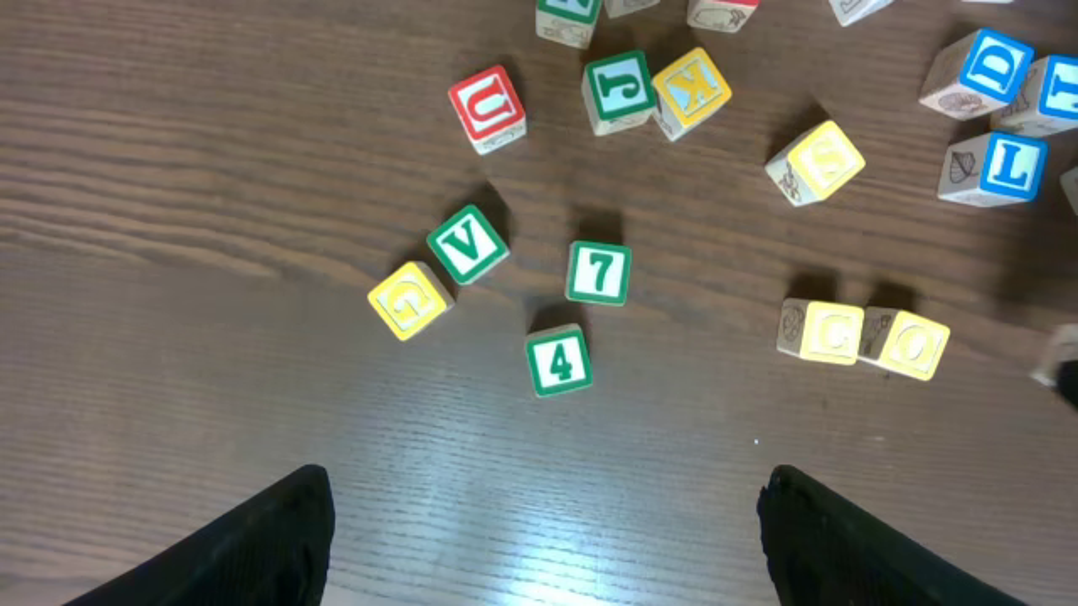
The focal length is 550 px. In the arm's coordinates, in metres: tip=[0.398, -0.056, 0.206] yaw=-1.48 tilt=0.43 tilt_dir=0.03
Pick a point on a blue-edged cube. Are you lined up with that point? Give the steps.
Blue-edged cube: pixel (994, 165)
Going straight down, the gripper lands at: (531, 360)
Offset right in the image ≈ 0.234 m
Offset up in the image ≈ 0.101 m
Image right, in the arm's axes = (cos(yaw), sin(yaw)) = (cos(-1.48), sin(-1.48)) = (0.091, -0.996)
Image up, in the arm's axes = (-sin(yaw), cos(yaw)) = (0.996, 0.091)
Move = offset right × image right + offset up × image up = 0.234 × (0.091, -0.996) + 0.101 × (0.996, 0.091) = (0.122, -0.224) m
Goal = tip + move = (0.398, -0.056) + (0.122, -0.224) = (0.520, -0.280) m
Length of the move = √(0.122² + (-0.224)²) = 0.255 m
Lined up (within 0.02 m)? 0.255 ≥ 0.02, so no
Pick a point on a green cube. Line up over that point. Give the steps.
Green cube: pixel (600, 261)
Going straight down, the gripper lands at: (531, 360)
Offset right in the image ≈ 0.035 m
Offset up in the image ≈ 0.050 m
Image right, in the arm's axes = (cos(yaw), sin(yaw)) = (cos(-1.48), sin(-1.48)) = (0.091, -0.996)
Image up, in the arm's axes = (-sin(yaw), cos(yaw)) = (0.996, 0.091)
Move = offset right × image right + offset up × image up = 0.035 × (0.091, -0.996) + 0.050 × (0.996, 0.091) = (0.053, -0.030) m
Goal = tip + move = (0.398, -0.056) + (0.053, -0.030) = (0.451, -0.086) m
Length of the move = √(0.053² + (-0.030)²) = 0.061 m
Lined up already (within 0.02 m)? 0.061 ≥ 0.02, so no
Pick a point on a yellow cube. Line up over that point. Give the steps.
Yellow cube: pixel (410, 300)
Going straight down, the gripper lands at: (531, 360)
Offset right in the image ≈ -0.061 m
Offset up in the image ≈ 0.031 m
Image right, in the arm's axes = (cos(yaw), sin(yaw)) = (cos(-1.48), sin(-1.48)) = (0.091, -0.996)
Image up, in the arm's axes = (-sin(yaw), cos(yaw)) = (0.996, 0.091)
Move = offset right × image right + offset up × image up = -0.061 × (0.091, -0.996) + 0.031 × (0.996, 0.091) = (0.025, 0.064) m
Goal = tip + move = (0.398, -0.056) + (0.025, 0.064) = (0.423, 0.008) m
Length of the move = √(0.025² + 0.064²) = 0.069 m
Lined up already (within 0.02 m)? 0.069 ≥ 0.02, so no
